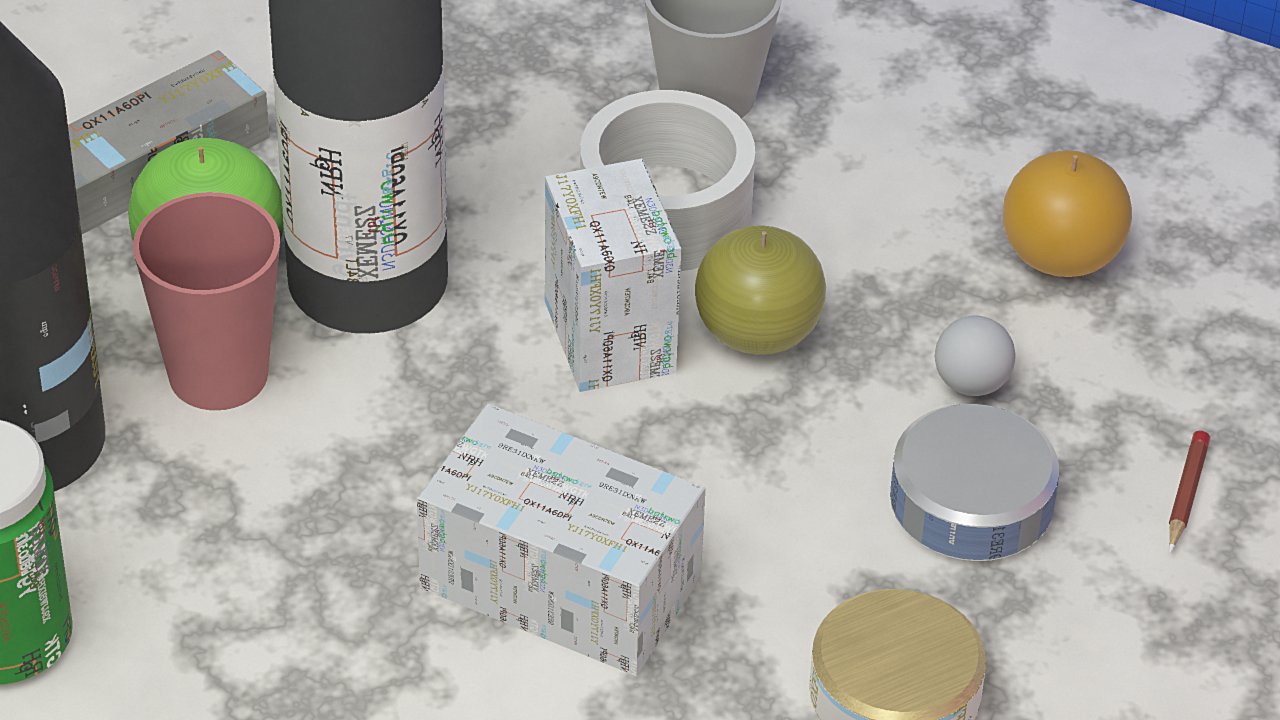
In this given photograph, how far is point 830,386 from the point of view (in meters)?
1.947

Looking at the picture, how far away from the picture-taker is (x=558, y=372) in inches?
76.79

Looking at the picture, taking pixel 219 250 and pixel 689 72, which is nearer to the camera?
pixel 219 250

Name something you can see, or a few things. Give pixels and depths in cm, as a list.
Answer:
- box [611,274]: 188.2 cm
- can [896,660]: 177.2 cm

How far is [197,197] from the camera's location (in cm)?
189.7

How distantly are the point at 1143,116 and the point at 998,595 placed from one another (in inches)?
14.94

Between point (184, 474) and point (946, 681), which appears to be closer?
point (946, 681)

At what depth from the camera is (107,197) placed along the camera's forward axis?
2011 mm

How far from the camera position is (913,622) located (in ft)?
5.870

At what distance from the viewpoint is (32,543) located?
1730mm

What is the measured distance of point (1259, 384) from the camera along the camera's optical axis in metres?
1.955

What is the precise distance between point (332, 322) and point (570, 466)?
217 mm

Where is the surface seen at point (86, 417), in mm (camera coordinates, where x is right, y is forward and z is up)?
(-285, 1871, -30)

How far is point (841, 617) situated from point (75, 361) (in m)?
0.407

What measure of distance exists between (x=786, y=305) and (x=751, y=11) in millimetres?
241

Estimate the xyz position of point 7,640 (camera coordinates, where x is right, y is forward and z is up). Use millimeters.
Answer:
(-307, 1765, -136)

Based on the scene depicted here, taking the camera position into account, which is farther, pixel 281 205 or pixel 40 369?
pixel 281 205

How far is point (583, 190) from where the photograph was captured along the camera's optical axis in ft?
6.269
